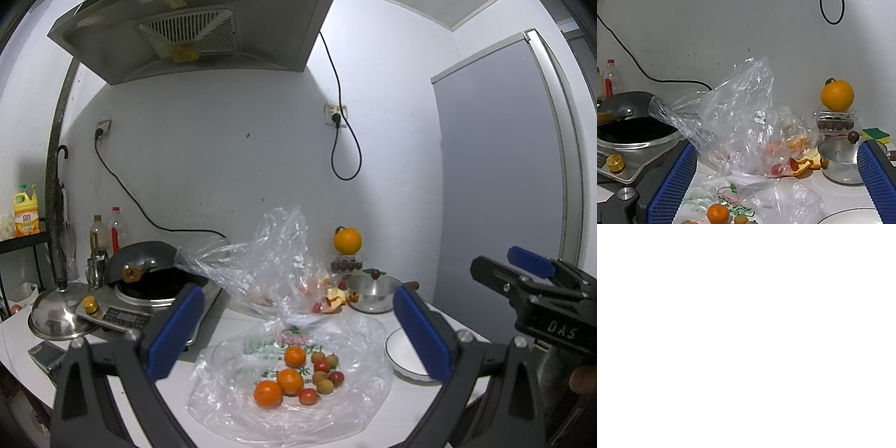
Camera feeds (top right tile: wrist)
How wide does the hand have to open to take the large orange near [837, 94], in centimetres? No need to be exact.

Around 10 cm, I'd say.

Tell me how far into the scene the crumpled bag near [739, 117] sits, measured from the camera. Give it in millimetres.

564 mm from the camera.

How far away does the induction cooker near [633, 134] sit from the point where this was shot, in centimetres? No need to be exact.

Close to 57 cm.

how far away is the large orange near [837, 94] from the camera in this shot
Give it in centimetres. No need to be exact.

Its depth is about 68 cm.

